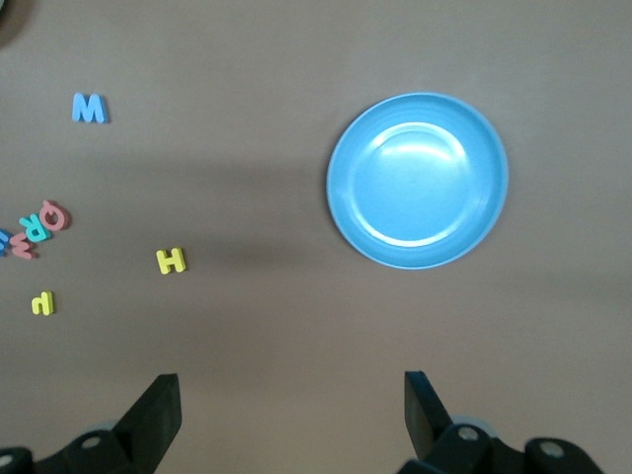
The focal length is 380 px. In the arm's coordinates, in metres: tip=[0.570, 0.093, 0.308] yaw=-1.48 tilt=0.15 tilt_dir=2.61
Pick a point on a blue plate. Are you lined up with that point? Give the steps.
Blue plate: pixel (418, 177)
Where the gripper would land: (328, 228)
Gap right in the picture: about 0.104 m
Gap up in the picture: about 0.061 m
Picture right, in the arm's axes = (cos(yaw), sin(yaw)) = (cos(-1.48), sin(-1.48)) = (0.091, -0.996)
Picture up, in the arm's axes = (-sin(yaw), cos(yaw)) = (0.996, 0.091)
Move = gap right * picture right + gap up * picture up = 0.104 * (0.091, -0.996) + 0.061 * (0.996, 0.091) = (0.070, -0.098) m
Goal = tip + move = (0.570, 0.093) + (0.070, -0.098) = (0.640, -0.005) m
Distance to move = sqrt(0.070^2 + (-0.098)^2) = 0.120 m
Lined up (within 0.02 m)? 0.120 >= 0.02, so no
